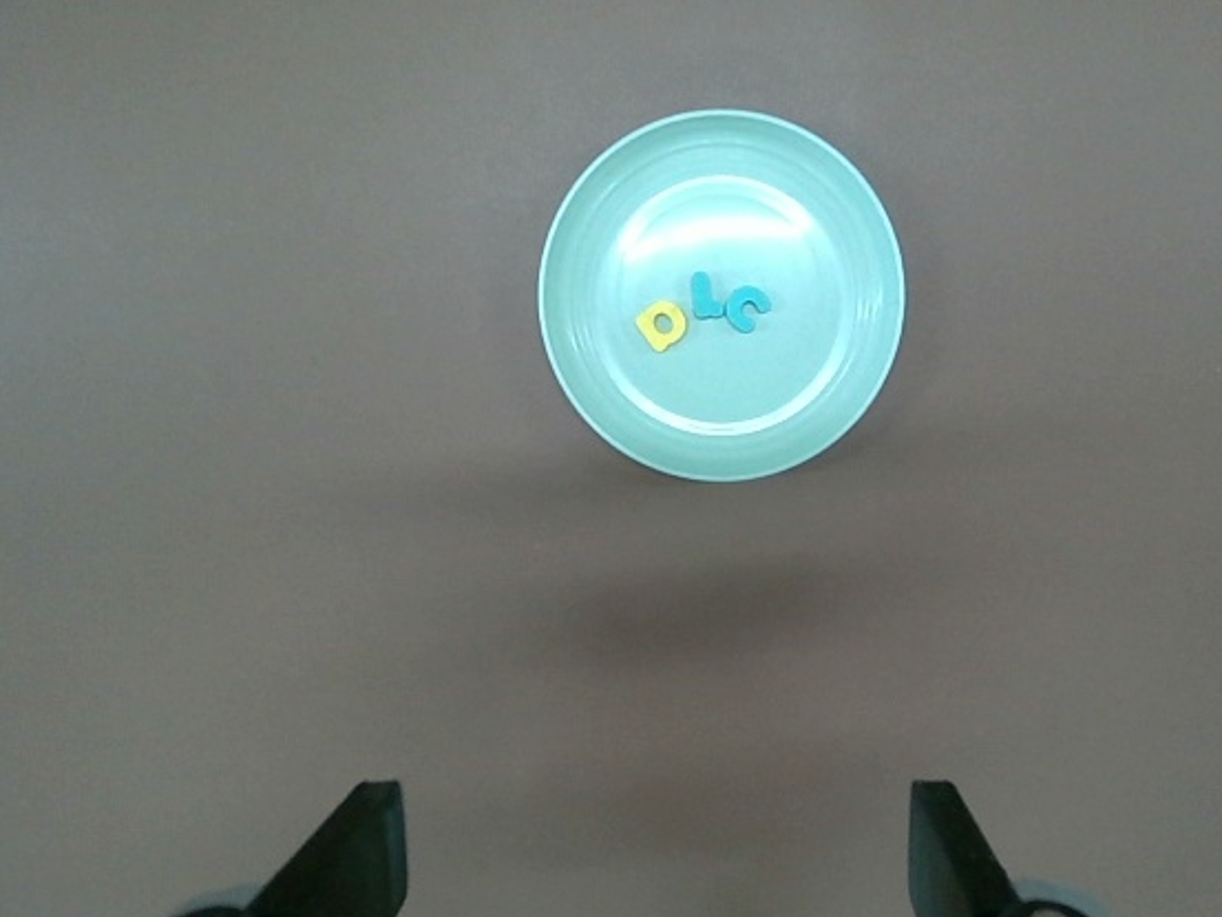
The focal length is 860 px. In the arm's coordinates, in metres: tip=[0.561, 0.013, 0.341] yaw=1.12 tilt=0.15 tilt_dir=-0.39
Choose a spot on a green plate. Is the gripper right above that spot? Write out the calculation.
Green plate: pixel (723, 268)
Where the gripper would land: (689, 450)
Gap right in the picture ≈ 0.021 m
Gap up in the picture ≈ 0.099 m
Picture right, in the arm's axes = (cos(yaw), sin(yaw)) = (cos(1.12), sin(1.12)) = (0.436, 0.900)
Picture up, in the arm's axes = (-sin(yaw), cos(yaw)) = (-0.900, 0.436)
Move = gap right × picture right + gap up × picture up = 0.021 × (0.436, 0.900) + 0.099 × (-0.900, 0.436) = (-0.080, 0.062) m
Target = tip + move = (0.561, 0.013) + (-0.080, 0.062) = (0.481, 0.075) m
Distance to move = √((-0.080)² + 0.062²) = 0.101 m
Lined up (within 0.02 m)? 0.101 ≥ 0.02, so no
